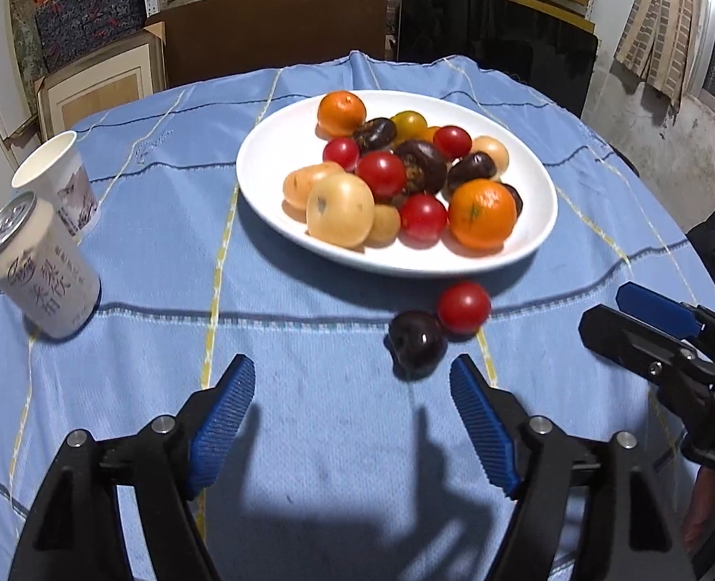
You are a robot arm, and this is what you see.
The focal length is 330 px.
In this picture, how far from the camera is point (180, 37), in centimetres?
I'd say 76.5 cm.
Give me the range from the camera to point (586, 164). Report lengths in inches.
Estimated at 11.2 in.
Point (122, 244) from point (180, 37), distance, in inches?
Around 44.2 in.
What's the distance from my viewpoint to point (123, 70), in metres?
Approximately 0.740 m.
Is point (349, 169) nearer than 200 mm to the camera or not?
No
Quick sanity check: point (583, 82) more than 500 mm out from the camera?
Yes
